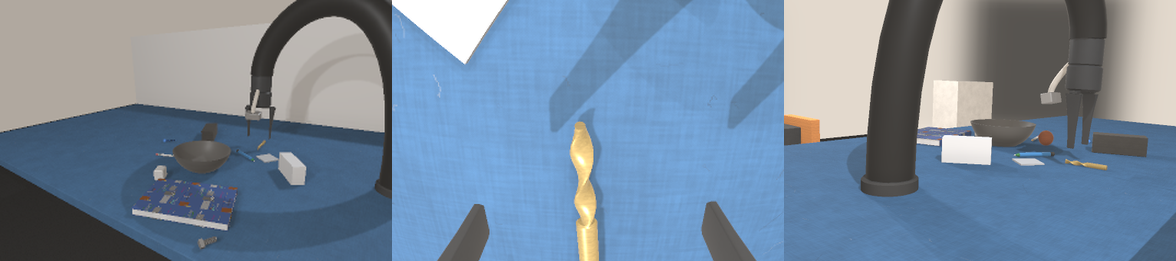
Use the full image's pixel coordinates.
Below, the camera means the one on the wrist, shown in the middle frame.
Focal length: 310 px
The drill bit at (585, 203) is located 1.5 inches from the end effector's fingertips.
